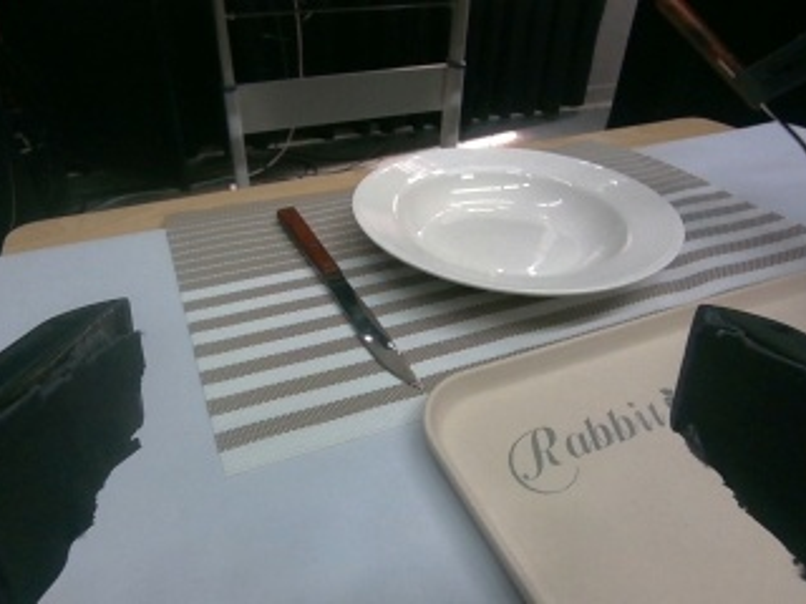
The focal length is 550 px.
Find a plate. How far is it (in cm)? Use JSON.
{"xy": [517, 220], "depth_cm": 41.1}
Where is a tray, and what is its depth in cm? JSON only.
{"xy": [613, 522], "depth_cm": 21.4}
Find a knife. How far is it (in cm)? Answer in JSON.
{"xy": [371, 333], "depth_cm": 31.0}
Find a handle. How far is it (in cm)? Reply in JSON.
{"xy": [298, 230], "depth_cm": 39.5}
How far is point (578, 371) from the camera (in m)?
0.28
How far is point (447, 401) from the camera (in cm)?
26.0
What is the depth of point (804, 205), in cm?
44.3
